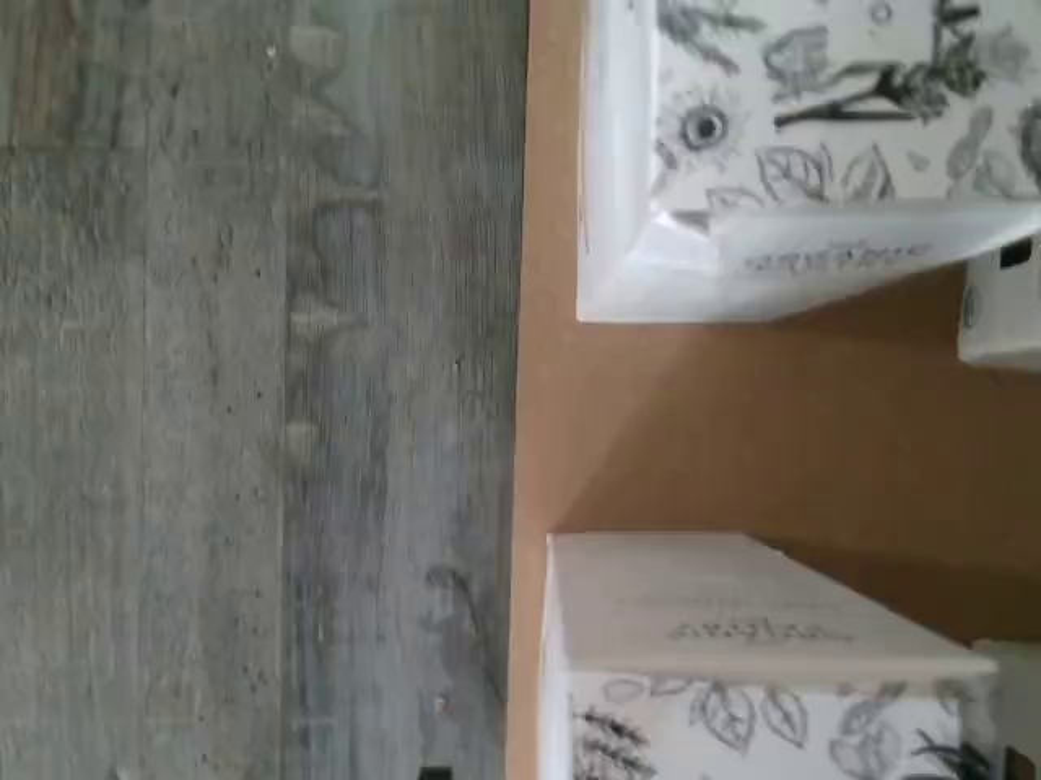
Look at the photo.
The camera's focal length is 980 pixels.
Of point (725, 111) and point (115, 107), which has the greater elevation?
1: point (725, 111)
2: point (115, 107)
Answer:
1
